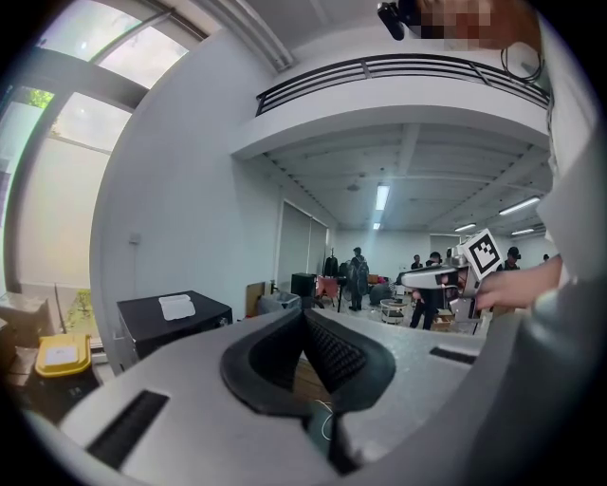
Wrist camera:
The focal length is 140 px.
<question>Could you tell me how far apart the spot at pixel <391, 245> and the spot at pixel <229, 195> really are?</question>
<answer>6.05 m</answer>
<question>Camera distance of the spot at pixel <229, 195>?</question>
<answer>1.65 m</answer>
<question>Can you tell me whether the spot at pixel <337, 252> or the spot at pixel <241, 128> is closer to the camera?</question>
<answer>the spot at pixel <241, 128></answer>
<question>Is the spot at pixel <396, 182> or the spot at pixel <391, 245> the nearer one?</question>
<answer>the spot at pixel <396, 182></answer>
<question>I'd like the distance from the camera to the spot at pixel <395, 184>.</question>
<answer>2.44 m</answer>
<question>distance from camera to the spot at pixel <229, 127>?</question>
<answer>1.48 m</answer>
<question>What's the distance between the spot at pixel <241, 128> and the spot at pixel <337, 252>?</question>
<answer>5.64 m</answer>
